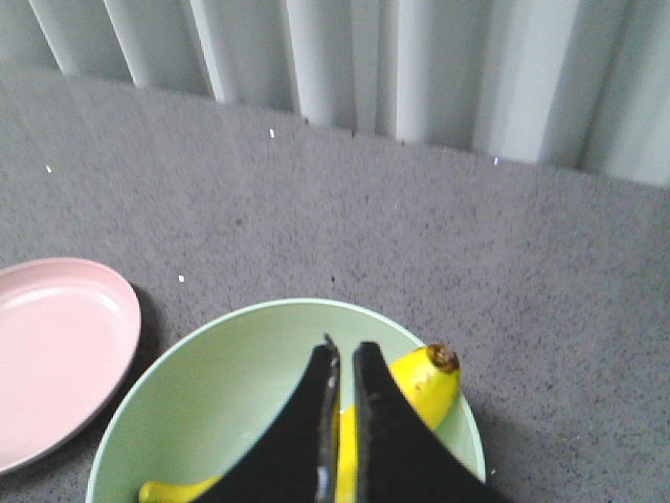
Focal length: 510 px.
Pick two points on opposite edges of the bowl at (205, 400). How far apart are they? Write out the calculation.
Actual span ≈ 17.1 cm
Edge pixels: (93, 463), (374, 313)
Span in pixels = √((374 - 93)² + (463 - 313)²) = 319 px
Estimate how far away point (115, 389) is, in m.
0.38
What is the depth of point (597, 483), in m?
0.33
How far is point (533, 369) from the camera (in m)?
0.39
